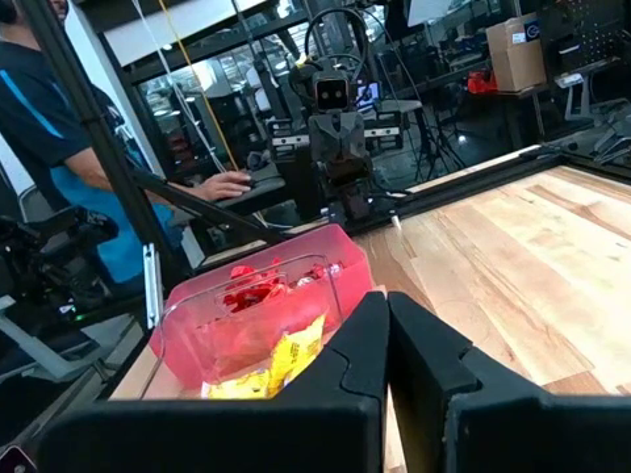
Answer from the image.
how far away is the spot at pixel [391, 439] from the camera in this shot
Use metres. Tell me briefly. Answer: The spot at pixel [391, 439] sits 0.312 m from the camera.
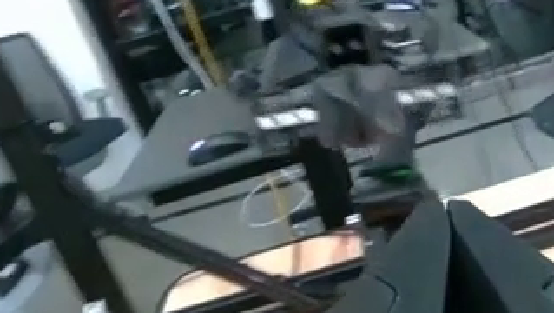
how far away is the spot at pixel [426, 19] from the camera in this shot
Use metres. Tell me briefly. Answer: The spot at pixel [426, 19] sits 1.263 m from the camera.
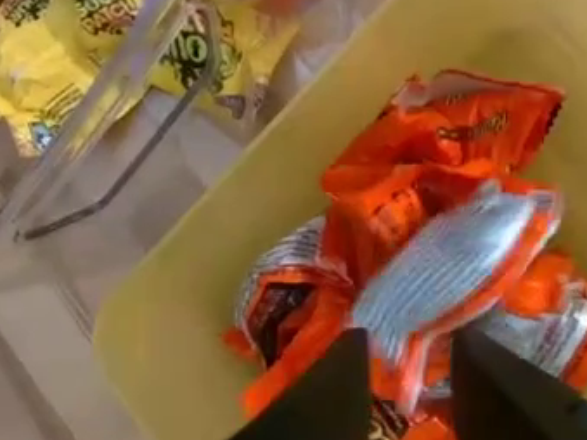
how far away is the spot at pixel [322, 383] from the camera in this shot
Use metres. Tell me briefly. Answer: The spot at pixel [322, 383] sits 0.078 m from the camera.
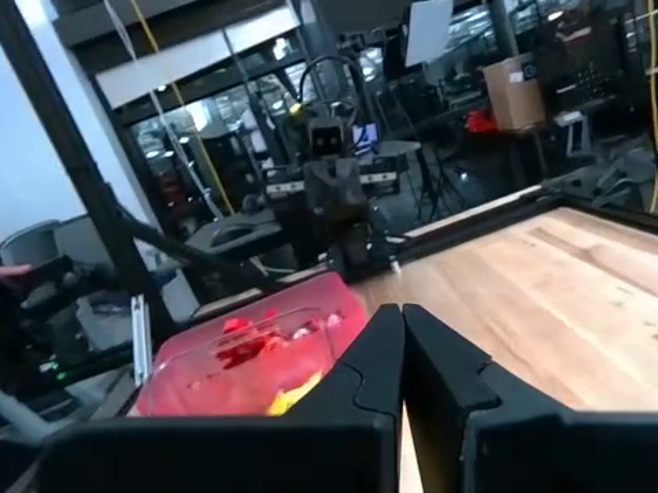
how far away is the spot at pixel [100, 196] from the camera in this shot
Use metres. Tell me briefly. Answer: The spot at pixel [100, 196] sits 0.726 m from the camera.
